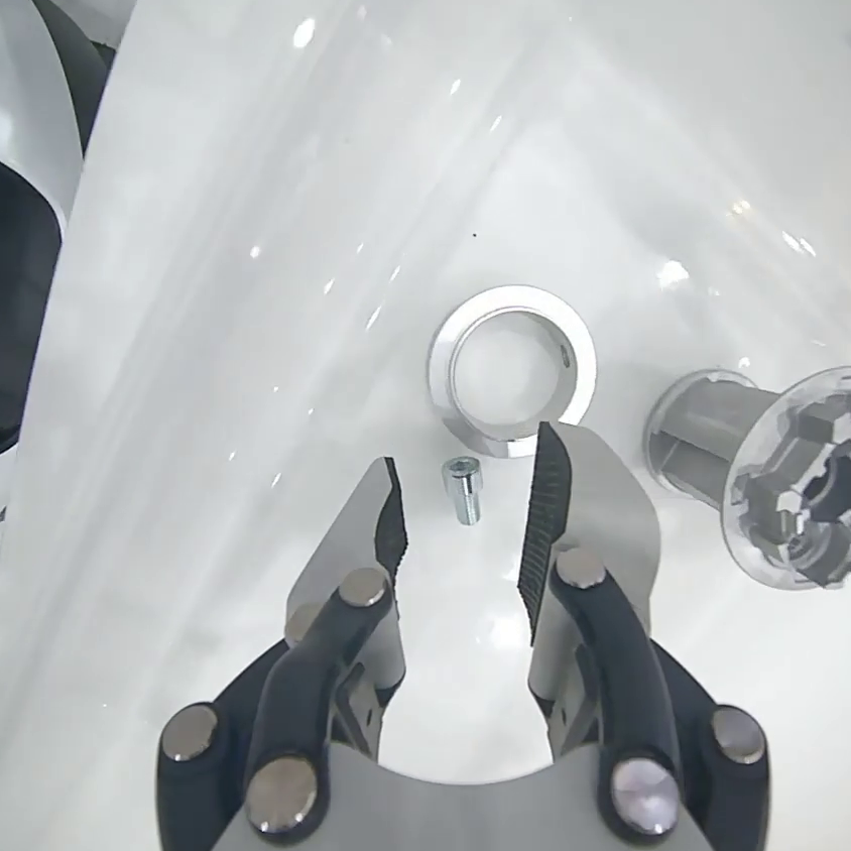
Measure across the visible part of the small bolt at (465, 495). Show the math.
Physical span ≈ 2.5 cm
Edges: (459, 457), (470, 526)
Apparent span = √((470 − 459)² + (526 − 457)²) = 70 px
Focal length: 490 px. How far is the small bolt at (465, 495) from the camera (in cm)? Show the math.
Distance = focal length × physical span / apparent span = 490 × 2.5 / 70 = 17.5 cm
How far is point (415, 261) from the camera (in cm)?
14.3
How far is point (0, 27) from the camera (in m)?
0.334
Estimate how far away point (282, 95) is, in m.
0.125
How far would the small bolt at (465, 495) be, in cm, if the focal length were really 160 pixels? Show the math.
Distance = focal length × physical span / apparent span = 160 × 2.5 / 70 = 5.7 cm
